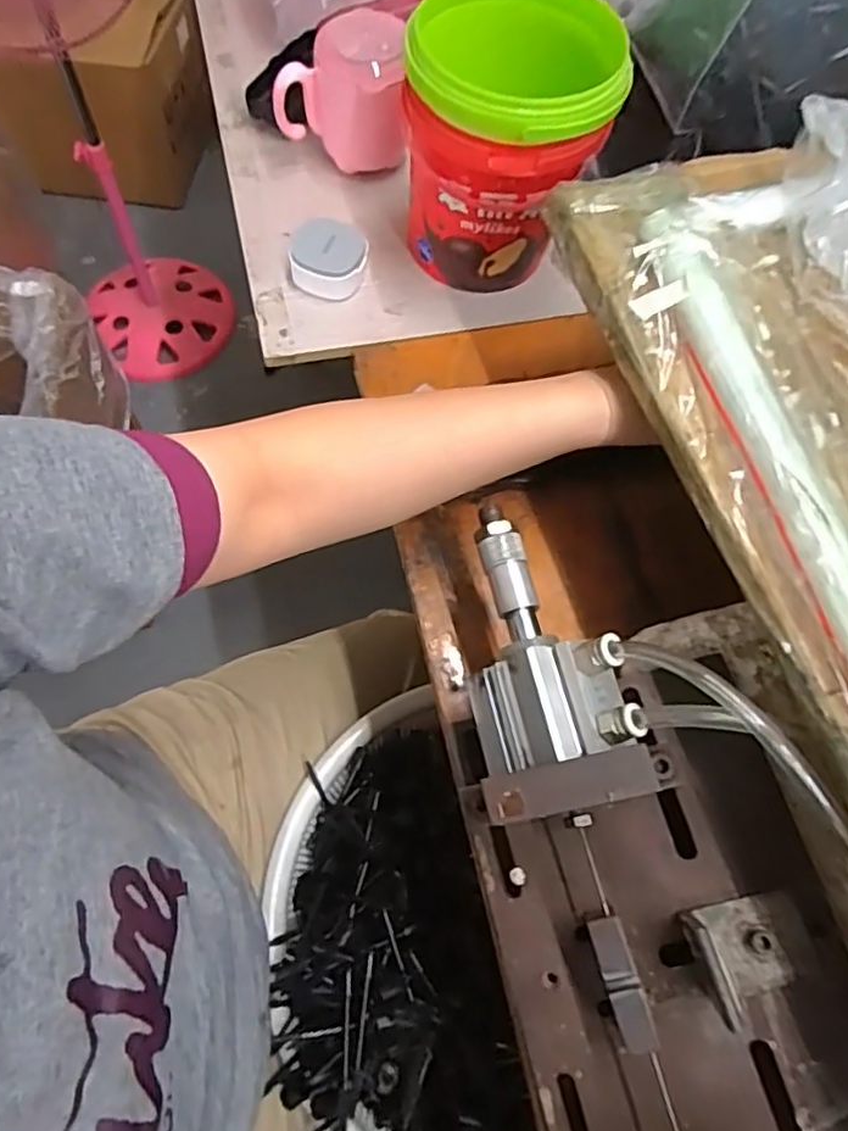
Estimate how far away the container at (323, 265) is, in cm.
51.0
